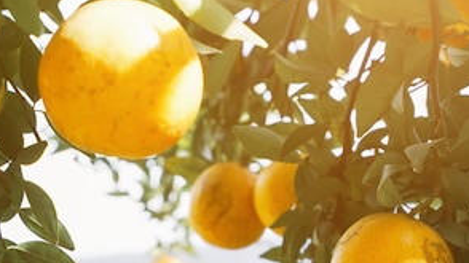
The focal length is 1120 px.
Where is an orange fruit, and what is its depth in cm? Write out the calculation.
Position in the image: (122, 78)
Edge pixels: (50, 40), (195, 118)
Span in pixels = sqrt((195 - 50)^2 + (118 - 40)^2) = 165 px
Real span: about 7.3 cm
Distance from the camera = focal length * real span / span in pixels = 1120 * 7.3 / 165 = 49.6 cm
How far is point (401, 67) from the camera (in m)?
0.618
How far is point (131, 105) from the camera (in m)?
0.496
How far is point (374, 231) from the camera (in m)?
0.589
